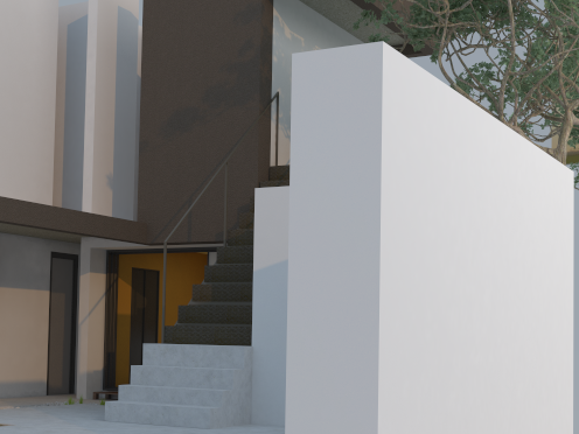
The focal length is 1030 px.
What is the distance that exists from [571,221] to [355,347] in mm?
4249

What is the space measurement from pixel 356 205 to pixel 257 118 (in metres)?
7.53

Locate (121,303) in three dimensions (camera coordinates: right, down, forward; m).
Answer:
(-2.36, 1.22, 14.37)

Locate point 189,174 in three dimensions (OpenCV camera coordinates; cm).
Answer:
(-124, -53, 1281)

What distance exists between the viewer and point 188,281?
1595 centimetres

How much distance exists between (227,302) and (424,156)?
5.48 meters

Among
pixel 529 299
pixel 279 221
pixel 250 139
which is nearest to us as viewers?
pixel 529 299

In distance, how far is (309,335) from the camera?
16.5ft

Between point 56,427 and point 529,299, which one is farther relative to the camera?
point 56,427

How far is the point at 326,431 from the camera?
493 cm

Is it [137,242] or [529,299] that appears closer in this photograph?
[529,299]

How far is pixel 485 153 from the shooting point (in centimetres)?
649

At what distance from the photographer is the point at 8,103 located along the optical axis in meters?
13.7

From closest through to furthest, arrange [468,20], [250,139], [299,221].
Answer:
[299,221] < [468,20] < [250,139]

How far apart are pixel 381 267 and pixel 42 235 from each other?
9478 millimetres

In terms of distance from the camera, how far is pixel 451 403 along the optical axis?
578 cm

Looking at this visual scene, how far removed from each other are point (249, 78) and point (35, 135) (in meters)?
3.43

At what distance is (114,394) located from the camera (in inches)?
542

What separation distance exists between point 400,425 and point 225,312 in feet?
17.8

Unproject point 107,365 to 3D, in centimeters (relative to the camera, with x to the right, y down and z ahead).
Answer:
(-249, 204, 1395)

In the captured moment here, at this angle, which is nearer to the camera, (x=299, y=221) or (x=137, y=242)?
(x=299, y=221)

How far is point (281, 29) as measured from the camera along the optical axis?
1308cm

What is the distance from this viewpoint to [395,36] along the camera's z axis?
15146 mm
